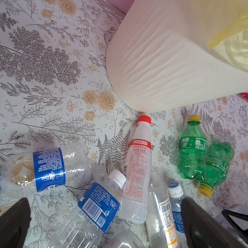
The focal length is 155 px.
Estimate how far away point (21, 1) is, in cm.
31.0
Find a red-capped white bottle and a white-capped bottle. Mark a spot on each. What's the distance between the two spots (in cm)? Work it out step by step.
Red-capped white bottle: at (139, 164), depth: about 30.5 cm
White-capped bottle: at (99, 204), depth: about 25.0 cm
Difference across the image: about 8.8 cm
Depth difference = 30.5 - 25.0 = 5.5 cm
Distance = sqrt(difference across the image^2 + depth difference^2) = sqrt(8.8^2 + 5.5^2) = 10.4 cm
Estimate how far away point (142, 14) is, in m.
0.24
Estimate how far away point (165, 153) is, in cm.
41.2
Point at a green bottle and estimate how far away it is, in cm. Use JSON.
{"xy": [193, 147], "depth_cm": 39.3}
